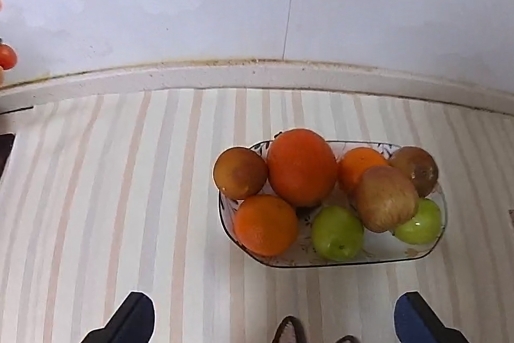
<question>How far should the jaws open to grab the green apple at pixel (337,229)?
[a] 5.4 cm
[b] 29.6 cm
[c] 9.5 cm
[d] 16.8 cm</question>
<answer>[a]</answer>
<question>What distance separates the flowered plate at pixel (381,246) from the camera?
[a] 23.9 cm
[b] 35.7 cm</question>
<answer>[b]</answer>
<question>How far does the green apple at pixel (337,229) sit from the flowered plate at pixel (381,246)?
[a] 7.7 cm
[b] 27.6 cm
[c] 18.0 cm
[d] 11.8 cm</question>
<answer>[a]</answer>
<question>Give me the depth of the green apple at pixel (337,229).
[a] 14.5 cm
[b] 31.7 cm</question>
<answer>[b]</answer>
